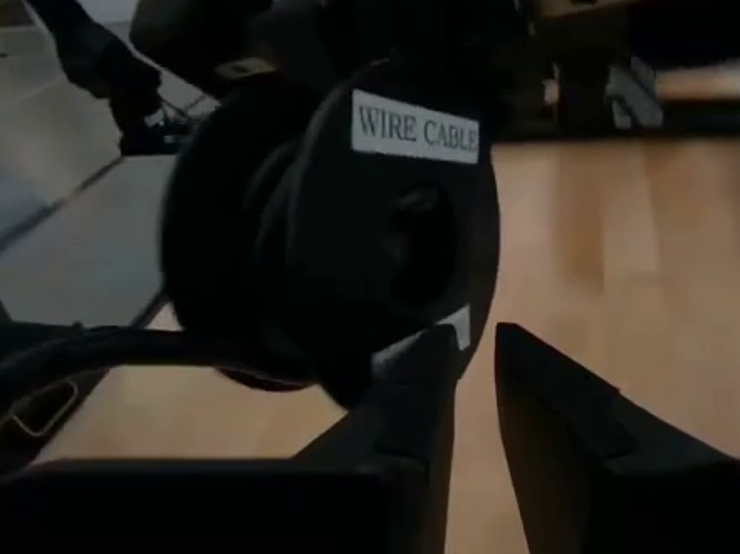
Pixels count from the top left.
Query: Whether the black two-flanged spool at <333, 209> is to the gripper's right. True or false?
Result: False.
